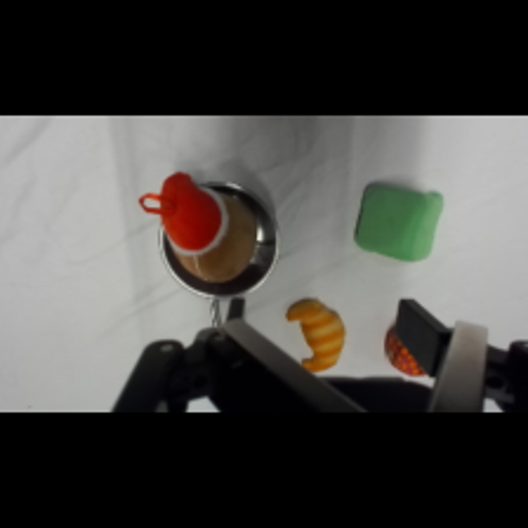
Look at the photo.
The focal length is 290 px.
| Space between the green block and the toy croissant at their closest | 9 cm |
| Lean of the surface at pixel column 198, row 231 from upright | 71° |
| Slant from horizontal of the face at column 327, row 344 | 4° |
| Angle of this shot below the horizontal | 75° |
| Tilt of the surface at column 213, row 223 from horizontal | 33° |
